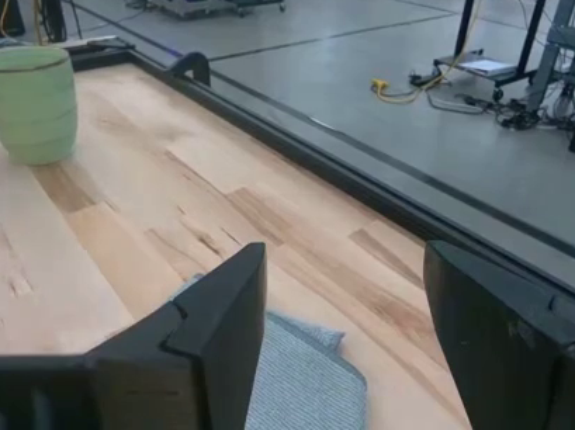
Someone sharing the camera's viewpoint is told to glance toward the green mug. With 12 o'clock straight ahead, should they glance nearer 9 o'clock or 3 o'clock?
9 o'clock
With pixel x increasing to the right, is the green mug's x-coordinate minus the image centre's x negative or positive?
negative
